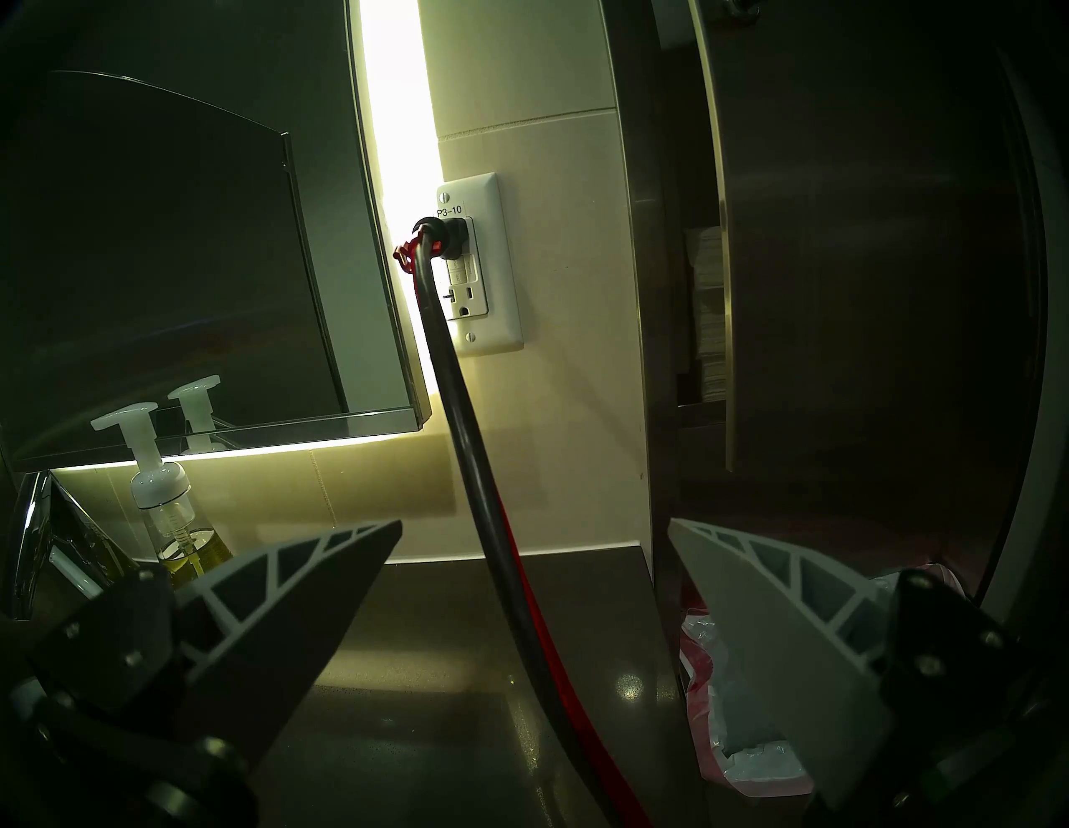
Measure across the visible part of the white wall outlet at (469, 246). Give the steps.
True size ≈ 12.1 cm
Edge pixels: (459, 179), (486, 354)
Apparent size = sqrt((486 - 459)^2 + (354 - 179)^2) = 177 px
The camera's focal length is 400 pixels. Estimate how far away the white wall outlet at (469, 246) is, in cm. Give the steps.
Depth = focal length * true size / apparent size = 400 * 12.1 / 177 = 27.3 cm
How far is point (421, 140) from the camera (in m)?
0.259
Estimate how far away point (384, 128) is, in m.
0.257
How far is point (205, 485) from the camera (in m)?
0.366
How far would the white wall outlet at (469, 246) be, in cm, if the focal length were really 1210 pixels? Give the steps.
Depth = focal length * true size / apparent size = 1210 * 12.1 / 177 = 82.7 cm
